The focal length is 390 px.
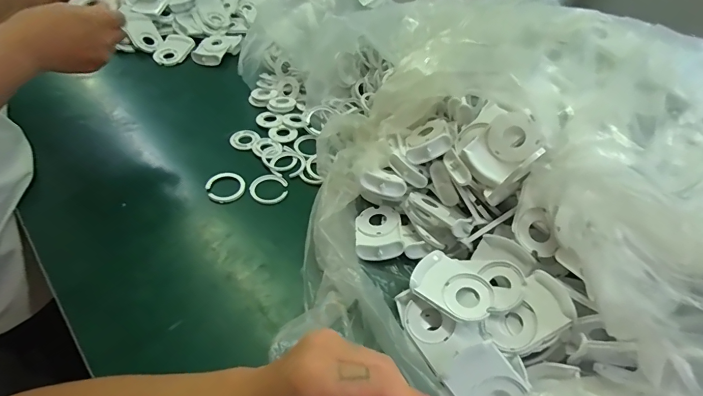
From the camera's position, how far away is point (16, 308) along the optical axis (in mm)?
521

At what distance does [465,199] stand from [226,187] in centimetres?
31.6

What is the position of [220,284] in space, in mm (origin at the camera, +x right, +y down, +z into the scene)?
(-144, 95, 431)

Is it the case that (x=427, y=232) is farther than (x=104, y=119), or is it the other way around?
(x=104, y=119)

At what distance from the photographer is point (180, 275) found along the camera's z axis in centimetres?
44.4

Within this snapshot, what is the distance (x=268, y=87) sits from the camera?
71.5cm

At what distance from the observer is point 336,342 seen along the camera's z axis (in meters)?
0.256

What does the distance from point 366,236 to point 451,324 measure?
0.480 feet

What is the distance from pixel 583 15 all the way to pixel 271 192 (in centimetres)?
49.0

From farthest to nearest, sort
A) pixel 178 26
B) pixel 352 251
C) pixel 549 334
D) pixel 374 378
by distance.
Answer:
pixel 178 26, pixel 352 251, pixel 549 334, pixel 374 378

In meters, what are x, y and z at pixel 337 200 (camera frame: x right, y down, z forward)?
(-0.017, 0.003, 0.491)

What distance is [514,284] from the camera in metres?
0.400

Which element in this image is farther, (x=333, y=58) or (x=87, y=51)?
(x=333, y=58)

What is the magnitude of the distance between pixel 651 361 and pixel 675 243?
0.307 ft

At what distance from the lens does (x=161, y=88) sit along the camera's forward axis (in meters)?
0.717

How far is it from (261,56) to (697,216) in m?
0.669

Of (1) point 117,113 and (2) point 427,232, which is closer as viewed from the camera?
(2) point 427,232

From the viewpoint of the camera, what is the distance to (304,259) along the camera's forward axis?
46.7 centimetres

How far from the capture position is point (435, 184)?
0.503 meters

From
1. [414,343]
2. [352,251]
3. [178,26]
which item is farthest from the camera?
[178,26]

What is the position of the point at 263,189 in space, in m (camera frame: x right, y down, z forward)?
(-0.122, -0.012, 0.546)

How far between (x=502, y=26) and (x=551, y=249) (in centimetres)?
31.7

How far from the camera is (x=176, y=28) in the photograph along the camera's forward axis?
80.4 cm
